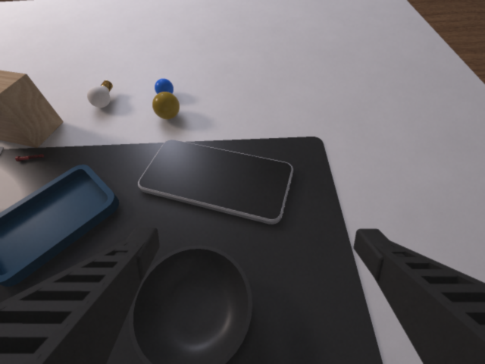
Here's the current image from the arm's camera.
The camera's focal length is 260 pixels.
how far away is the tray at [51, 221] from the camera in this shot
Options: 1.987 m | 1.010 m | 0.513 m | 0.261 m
0.261 m
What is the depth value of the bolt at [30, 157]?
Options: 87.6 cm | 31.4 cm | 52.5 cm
31.4 cm
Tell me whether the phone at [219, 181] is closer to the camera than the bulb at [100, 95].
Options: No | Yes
Yes
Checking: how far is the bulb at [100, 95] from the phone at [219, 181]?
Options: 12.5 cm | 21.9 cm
21.9 cm
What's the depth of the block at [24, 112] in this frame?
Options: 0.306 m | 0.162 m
0.306 m
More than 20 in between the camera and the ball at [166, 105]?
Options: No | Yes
No
